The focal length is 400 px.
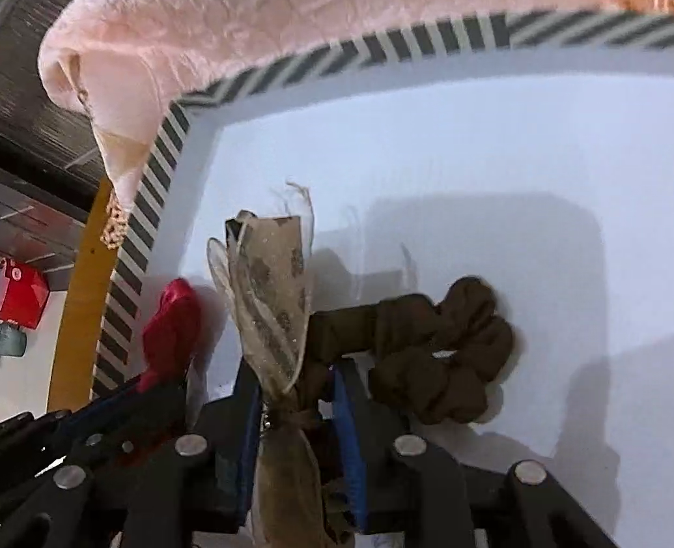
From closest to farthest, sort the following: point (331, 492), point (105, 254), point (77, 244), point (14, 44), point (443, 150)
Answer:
point (331, 492) < point (443, 150) < point (105, 254) < point (14, 44) < point (77, 244)

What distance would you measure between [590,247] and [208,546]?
0.640ft

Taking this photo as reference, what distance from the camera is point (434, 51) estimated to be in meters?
0.15

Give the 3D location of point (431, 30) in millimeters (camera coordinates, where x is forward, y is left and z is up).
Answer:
(137, -41, 98)

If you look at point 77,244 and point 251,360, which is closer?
point 251,360

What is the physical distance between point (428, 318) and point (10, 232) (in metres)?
2.10

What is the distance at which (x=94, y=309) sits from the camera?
25.6cm

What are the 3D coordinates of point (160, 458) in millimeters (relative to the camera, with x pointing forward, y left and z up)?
(69, 35, -38)

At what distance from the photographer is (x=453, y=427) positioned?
12.7cm

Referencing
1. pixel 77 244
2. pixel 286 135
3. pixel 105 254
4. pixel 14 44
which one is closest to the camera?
pixel 286 135

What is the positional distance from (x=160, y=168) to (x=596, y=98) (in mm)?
219

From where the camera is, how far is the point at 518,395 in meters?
0.12

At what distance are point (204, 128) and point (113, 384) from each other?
0.16 metres

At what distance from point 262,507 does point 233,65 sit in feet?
0.82

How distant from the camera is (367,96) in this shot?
0.18m

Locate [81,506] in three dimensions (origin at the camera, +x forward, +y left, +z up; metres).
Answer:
(0.052, 0.045, -0.043)

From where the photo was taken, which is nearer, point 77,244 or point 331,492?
point 331,492

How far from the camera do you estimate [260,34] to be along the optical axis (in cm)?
20.8

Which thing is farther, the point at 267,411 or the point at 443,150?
the point at 443,150

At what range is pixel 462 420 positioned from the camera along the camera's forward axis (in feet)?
0.38

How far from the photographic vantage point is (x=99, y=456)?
0.368ft

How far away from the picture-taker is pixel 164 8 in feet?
0.61

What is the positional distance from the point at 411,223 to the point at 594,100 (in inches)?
3.90
